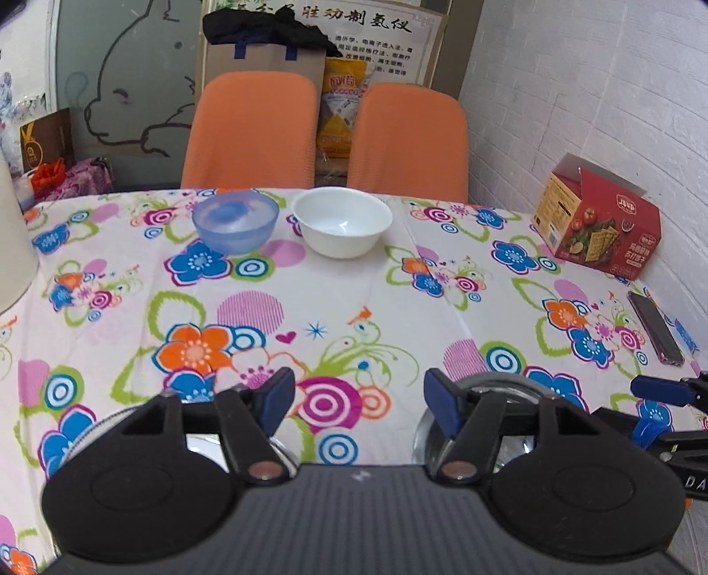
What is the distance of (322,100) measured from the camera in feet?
3.452

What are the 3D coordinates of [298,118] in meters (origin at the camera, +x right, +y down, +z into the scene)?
(-0.174, -0.452, 0.749)

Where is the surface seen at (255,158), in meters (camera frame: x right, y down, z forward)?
(-0.291, -0.359, 0.782)

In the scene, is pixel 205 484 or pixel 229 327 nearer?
pixel 205 484

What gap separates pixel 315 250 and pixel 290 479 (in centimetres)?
32.3

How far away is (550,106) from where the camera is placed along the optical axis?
700 mm

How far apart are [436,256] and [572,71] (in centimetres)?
72.5

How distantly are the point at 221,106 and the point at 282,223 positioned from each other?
578 mm

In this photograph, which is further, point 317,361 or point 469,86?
point 469,86

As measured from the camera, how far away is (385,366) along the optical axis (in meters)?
0.273

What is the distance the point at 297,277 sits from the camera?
13.29 inches

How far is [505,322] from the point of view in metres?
0.340

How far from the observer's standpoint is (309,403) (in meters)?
0.235

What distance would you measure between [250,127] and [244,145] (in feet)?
0.167

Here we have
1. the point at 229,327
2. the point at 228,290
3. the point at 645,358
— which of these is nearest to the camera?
the point at 229,327

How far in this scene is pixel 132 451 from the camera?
0.176 ft

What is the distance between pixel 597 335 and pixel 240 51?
120.3cm

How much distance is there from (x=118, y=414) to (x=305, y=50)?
1.136 metres

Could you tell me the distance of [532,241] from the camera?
1.646 feet

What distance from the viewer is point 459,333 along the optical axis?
1.039 feet

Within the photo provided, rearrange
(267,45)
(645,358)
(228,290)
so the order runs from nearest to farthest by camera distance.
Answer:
(228,290)
(645,358)
(267,45)

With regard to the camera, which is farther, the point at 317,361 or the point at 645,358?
the point at 645,358

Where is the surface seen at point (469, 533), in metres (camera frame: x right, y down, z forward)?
(0.017, 0.040, 0.042)
